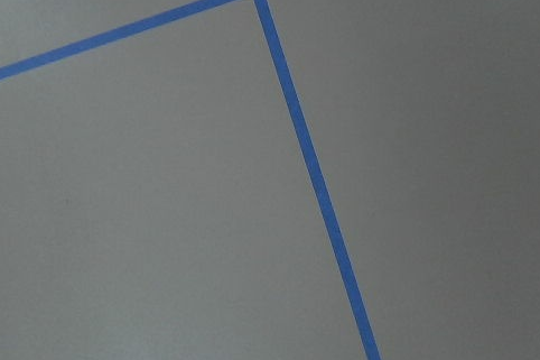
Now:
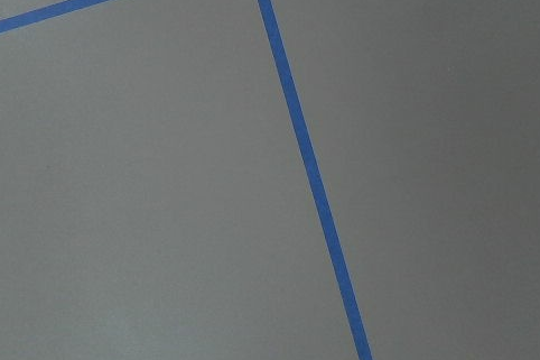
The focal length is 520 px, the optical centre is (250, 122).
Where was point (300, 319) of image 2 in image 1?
[317, 345]
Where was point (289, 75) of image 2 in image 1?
[298, 106]
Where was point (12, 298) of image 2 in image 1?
[38, 329]
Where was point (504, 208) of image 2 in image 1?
[516, 231]
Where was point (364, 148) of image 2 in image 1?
[374, 176]
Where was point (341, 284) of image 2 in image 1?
[355, 310]
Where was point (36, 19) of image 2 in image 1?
[52, 60]
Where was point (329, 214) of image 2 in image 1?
[342, 242]
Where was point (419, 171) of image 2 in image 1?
[430, 197]
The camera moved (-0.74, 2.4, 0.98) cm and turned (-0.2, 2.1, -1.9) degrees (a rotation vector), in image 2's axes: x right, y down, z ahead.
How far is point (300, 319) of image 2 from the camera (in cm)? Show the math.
Same point in image 1: (317, 345)
Lens distortion: small
Without the rotation = (317, 345) rotated by (0.2, -2.1, 1.9) degrees = (290, 344)
Parallax in y = 344 − 319 = 25 px
Pixels from centre = 344 − 122 = 222 px
Depth = (focal length × move down − pixels from centre × move ahead) / parallax = (520 × 2.4 − 222 × 0.98) / 25 = (1248 − 217.56) / 25 = 1030.44 / 25 = 41.2 cm
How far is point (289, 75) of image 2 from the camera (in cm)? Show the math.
Same point in image 1: (298, 106)
Lens distortion: small
Without the rotation = (298, 106) rotated by (0.2, -2.1, 1.9) degrees = (279, 106)
Parallax in y = 106 − 75 = 31 px
Pixels from centre = 106 − 122 = -16 px
Depth = (focal length × move down − pixels from centre × move ahead) / parallax = (520 × 2.4 − (-16) × 0.98) / 31 = (1248 − (-15.68)) / 31 = 1263.68 / 31 = 40.8 cm
